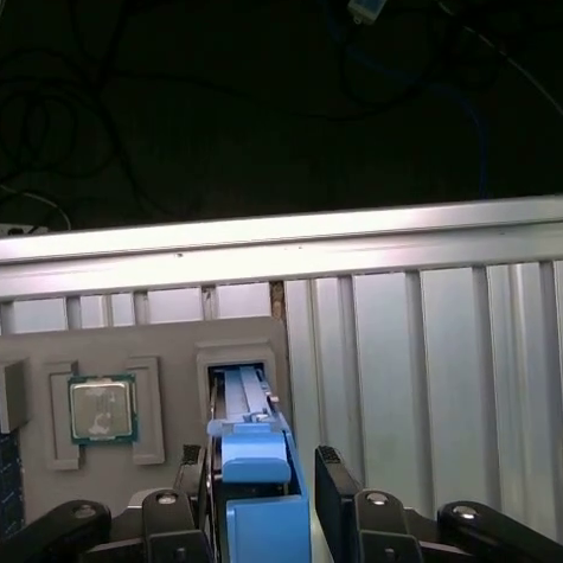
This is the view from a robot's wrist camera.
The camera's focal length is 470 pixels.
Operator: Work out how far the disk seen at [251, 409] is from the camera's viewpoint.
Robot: Approx. 16.1 cm.
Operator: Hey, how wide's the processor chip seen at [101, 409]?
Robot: Approx. 3.6 cm.
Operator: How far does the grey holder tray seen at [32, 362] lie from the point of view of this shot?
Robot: Approx. 26.3 cm.
